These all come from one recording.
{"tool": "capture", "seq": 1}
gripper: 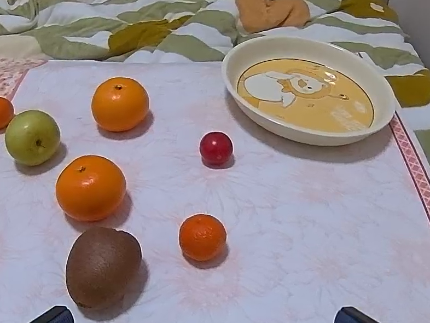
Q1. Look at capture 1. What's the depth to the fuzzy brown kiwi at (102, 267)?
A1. I'd say 272 millimeters.

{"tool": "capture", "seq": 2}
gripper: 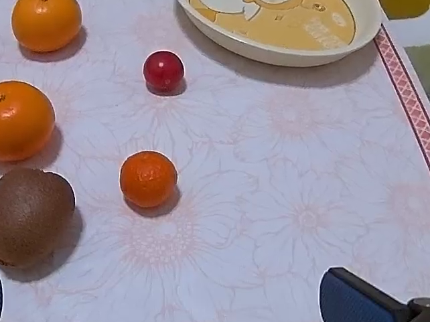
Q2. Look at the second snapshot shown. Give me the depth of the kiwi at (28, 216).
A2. The depth is 274 millimeters.

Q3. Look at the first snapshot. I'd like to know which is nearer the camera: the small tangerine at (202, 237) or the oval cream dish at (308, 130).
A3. Going with the small tangerine.

